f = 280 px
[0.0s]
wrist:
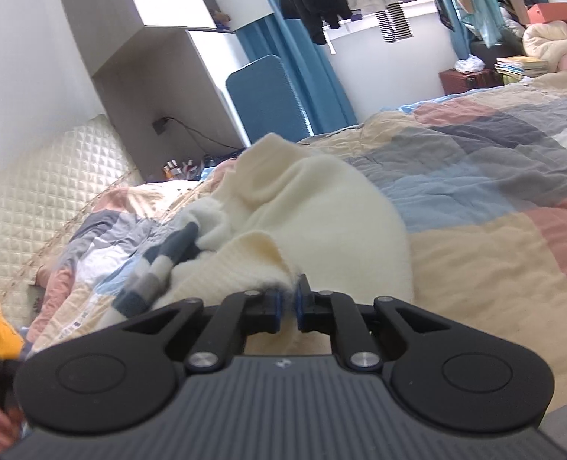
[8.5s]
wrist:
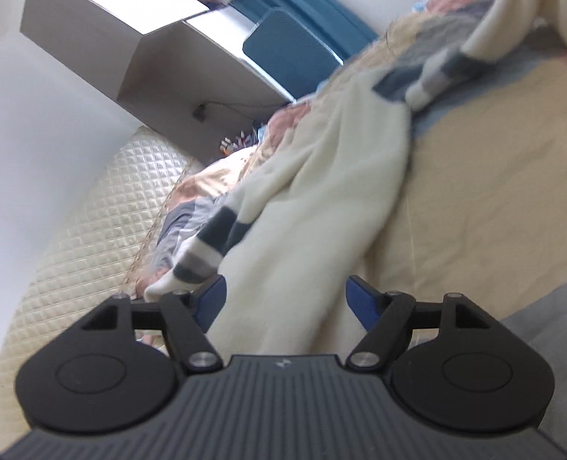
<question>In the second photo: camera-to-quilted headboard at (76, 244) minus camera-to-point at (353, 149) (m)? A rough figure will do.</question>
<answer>0.5</answer>
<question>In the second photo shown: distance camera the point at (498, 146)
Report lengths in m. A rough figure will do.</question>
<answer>0.2</answer>
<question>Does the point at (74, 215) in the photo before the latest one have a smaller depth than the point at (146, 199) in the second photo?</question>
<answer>Yes</answer>
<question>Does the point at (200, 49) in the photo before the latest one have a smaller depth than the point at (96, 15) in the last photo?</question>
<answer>No</answer>
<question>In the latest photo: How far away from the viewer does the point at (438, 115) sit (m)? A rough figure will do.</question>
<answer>0.3</answer>
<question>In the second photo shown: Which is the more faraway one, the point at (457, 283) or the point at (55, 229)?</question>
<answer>point at (55, 229)</answer>
